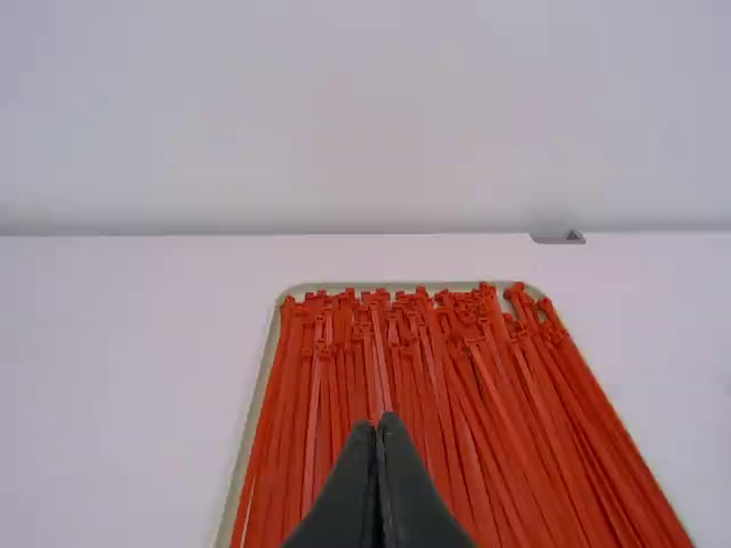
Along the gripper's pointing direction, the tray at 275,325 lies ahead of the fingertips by 10.7in.
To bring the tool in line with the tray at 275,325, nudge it left.
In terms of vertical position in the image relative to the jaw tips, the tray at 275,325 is further up.
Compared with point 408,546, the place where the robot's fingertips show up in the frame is higher.
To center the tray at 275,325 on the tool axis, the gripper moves 3.5in to the left and 5.6in down.
